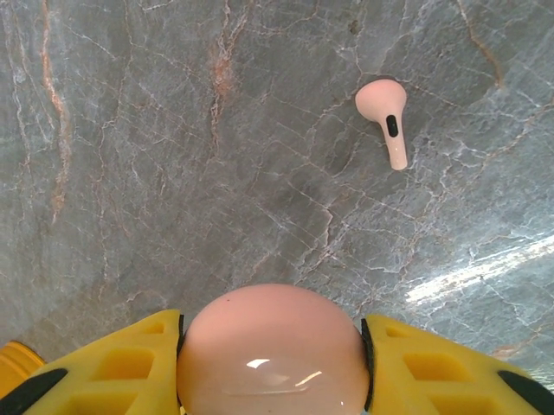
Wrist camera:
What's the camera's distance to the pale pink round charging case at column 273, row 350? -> 7.1 cm.
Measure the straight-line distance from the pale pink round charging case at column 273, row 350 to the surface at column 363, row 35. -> 10.4 cm.
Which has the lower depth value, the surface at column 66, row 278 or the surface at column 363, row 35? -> The surface at column 363, row 35.
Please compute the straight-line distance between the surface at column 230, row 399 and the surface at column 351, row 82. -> 10.7 cm.
